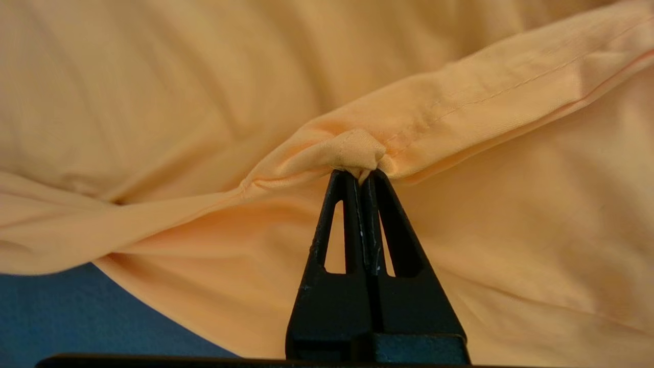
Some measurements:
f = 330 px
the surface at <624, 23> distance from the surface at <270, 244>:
16.7 cm
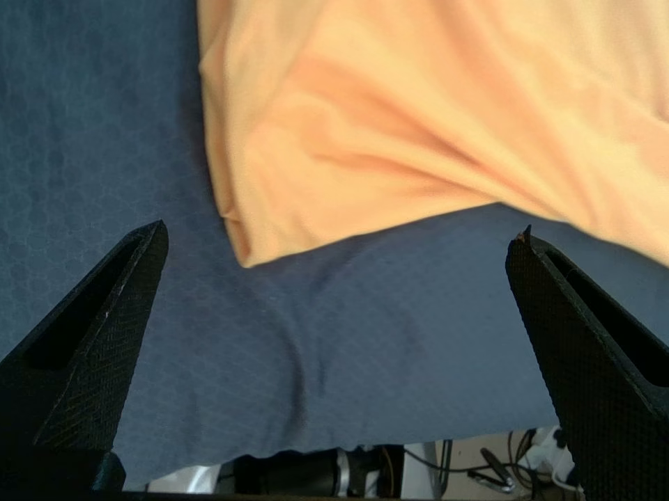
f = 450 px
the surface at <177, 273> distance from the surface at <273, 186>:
5.3 cm
